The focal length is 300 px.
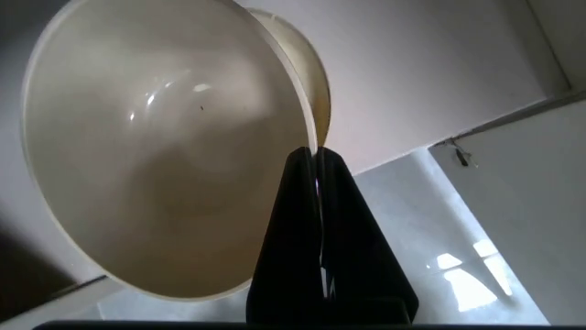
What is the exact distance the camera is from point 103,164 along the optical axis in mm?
183

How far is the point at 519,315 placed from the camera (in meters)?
0.576

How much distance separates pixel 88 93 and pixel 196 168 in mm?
74

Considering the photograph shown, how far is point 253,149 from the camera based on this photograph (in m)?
0.187

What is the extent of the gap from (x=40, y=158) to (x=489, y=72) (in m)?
0.283

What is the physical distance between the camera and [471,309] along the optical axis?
59.0cm

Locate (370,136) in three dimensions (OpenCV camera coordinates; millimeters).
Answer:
(58, -22, 223)

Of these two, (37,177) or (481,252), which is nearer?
(37,177)

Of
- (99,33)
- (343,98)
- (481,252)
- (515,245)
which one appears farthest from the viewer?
(481,252)

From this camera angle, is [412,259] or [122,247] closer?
[122,247]

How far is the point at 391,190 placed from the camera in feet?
1.992

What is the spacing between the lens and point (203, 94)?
0.623 feet

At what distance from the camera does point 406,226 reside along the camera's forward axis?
0.604 metres

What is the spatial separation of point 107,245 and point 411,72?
226 millimetres

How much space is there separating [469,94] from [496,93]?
0.018 metres

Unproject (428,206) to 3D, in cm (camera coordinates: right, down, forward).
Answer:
(27.3, 8.2, 59.6)

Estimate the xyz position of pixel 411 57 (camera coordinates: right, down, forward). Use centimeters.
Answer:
(8.6, -7.8, 21.4)

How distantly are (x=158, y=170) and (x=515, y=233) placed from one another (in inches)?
16.04

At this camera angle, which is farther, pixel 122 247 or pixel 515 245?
pixel 515 245

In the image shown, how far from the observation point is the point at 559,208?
0.829 feet

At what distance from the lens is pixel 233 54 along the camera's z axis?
0.552 ft

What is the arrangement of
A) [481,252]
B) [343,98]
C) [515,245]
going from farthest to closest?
[481,252] → [515,245] → [343,98]

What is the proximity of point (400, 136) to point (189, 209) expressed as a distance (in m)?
0.157
